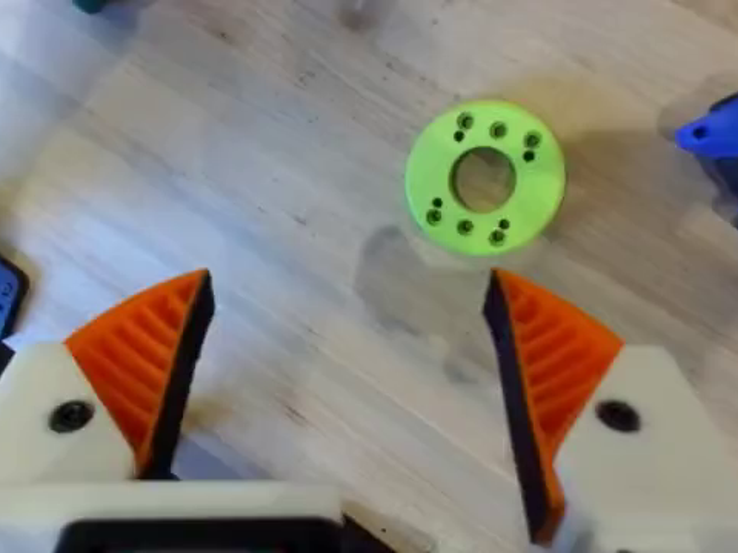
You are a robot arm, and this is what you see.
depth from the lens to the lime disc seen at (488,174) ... 34.0cm
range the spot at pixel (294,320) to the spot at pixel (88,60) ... 24.1cm
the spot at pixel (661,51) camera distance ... 30.8cm
